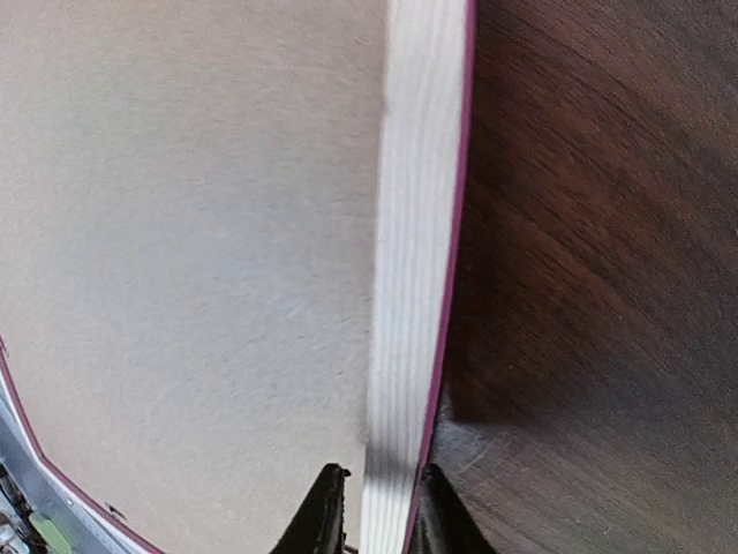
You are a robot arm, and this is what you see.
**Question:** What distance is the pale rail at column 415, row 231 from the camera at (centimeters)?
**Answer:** Approximately 8.6 centimeters.

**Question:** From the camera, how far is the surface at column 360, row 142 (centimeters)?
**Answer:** Approximately 8.4 centimeters.

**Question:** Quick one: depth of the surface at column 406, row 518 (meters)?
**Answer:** Approximately 0.103 meters.

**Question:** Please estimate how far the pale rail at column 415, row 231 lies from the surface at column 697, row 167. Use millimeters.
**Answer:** Approximately 70 millimeters.

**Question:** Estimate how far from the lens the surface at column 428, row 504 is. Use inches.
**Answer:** Approximately 3.0 inches.

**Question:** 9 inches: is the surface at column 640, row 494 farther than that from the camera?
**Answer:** Nope.

